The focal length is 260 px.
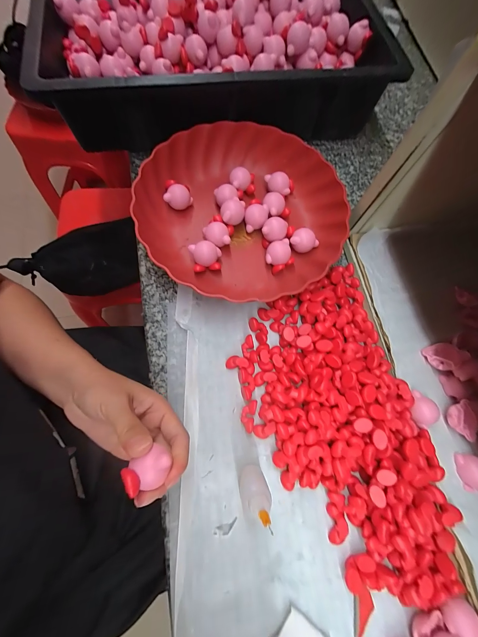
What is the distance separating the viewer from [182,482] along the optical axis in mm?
241

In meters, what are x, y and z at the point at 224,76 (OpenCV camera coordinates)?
(-0.016, -0.270, 0.286)

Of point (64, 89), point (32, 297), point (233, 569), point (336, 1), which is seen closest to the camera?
point (233, 569)

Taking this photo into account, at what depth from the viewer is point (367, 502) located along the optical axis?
0.236 m

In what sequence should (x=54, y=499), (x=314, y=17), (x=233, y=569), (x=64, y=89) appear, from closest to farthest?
1. (x=54, y=499)
2. (x=233, y=569)
3. (x=64, y=89)
4. (x=314, y=17)

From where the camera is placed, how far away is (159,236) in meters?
0.312

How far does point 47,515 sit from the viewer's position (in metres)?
0.197

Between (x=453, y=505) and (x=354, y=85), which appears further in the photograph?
(x=354, y=85)

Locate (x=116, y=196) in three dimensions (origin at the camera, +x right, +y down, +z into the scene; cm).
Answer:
(-31.3, -31.1, 65.3)

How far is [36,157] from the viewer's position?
2.443ft

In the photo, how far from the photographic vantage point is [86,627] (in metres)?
0.272

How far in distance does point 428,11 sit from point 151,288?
1.135 m

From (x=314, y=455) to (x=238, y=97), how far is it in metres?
0.394

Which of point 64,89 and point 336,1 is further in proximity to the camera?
point 336,1

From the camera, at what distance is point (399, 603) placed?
228mm

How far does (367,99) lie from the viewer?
342 mm

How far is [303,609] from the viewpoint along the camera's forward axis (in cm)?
21.8

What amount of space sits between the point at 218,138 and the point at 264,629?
1.673ft

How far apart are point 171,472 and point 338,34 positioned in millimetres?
555

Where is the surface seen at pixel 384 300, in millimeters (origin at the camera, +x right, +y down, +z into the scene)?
(173, -21, 303)

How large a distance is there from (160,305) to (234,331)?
0.090 metres

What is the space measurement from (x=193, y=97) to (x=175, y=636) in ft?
1.671

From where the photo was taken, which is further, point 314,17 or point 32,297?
point 314,17
